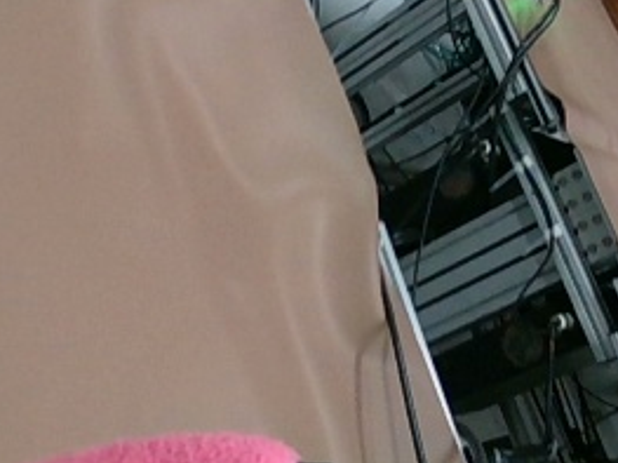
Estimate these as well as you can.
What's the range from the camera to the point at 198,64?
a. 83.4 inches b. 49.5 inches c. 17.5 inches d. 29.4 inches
d.
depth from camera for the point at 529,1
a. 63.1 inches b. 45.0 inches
a.
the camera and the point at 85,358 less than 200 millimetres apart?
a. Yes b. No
b.
